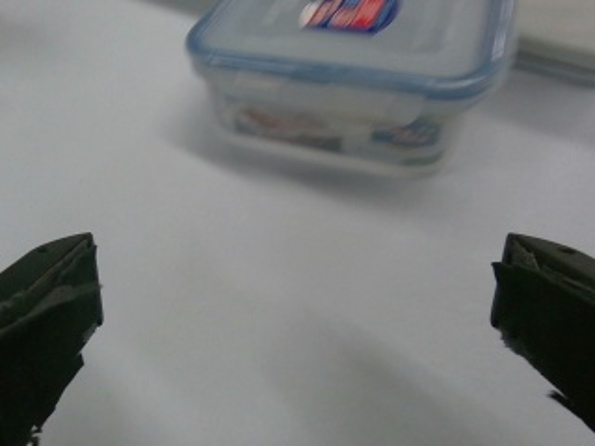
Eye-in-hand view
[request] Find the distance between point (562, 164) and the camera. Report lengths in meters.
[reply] 0.176 meters from the camera.
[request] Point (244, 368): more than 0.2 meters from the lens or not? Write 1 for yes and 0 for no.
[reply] 0
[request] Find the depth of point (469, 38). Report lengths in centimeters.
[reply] About 15.7 centimeters.
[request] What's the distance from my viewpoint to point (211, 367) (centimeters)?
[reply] It's 13.6 centimeters away.
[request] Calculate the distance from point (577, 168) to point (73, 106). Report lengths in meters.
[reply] Around 0.255 meters, point to point.
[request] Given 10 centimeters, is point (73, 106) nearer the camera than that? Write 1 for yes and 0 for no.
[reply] 0
